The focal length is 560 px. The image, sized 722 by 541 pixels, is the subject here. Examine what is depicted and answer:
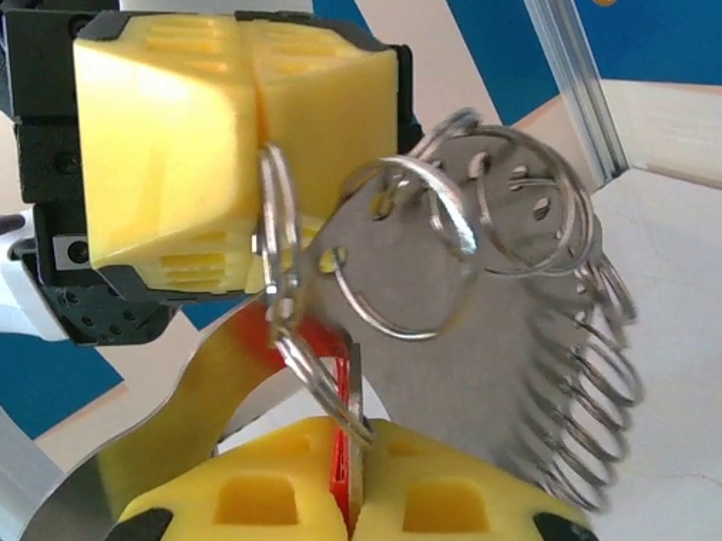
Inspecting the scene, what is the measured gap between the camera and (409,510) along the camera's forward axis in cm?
7.4

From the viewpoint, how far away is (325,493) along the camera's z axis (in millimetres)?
69

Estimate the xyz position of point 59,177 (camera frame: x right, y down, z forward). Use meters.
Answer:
(-0.073, -0.023, 0.132)

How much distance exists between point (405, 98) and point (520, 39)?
0.699 metres

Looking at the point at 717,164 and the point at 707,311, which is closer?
the point at 707,311

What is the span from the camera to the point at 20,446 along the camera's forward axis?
431mm

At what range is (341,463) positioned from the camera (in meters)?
0.076

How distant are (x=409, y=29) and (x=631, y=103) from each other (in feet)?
1.036

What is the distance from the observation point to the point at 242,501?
0.237ft

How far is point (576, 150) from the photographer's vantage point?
0.846 m

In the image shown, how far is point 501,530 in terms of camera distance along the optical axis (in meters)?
0.062

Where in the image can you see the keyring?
(276, 241)

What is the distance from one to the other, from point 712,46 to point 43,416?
0.932 m

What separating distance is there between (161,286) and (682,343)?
21.73 inches

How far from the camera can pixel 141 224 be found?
7.3cm

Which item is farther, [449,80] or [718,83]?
[449,80]

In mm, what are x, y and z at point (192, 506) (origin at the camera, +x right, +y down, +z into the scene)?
(-19, 27, 65)

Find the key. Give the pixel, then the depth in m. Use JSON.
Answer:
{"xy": [348, 442], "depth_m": 0.079}

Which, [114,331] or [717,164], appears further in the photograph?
[717,164]
